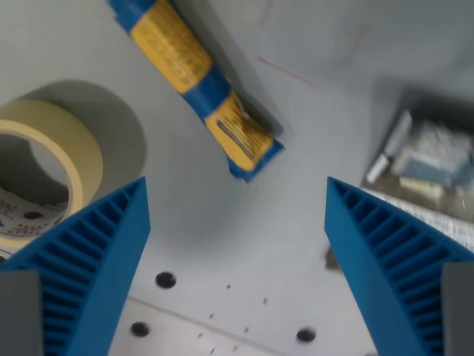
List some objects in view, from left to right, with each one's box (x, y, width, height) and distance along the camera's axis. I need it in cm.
- beige masking tape roll: [0, 100, 103, 148], 30.0 cm
- blue and yellow packet: [109, 0, 174, 182], 27.3 cm

